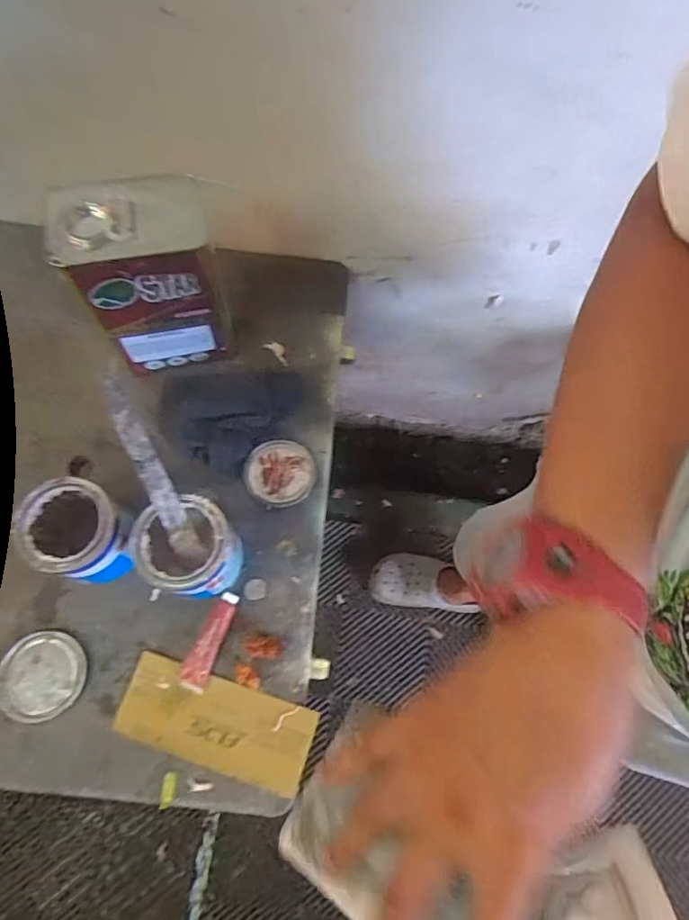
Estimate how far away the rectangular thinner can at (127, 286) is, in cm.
69.7
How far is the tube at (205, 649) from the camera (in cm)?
67.5
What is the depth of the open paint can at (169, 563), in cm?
66.4
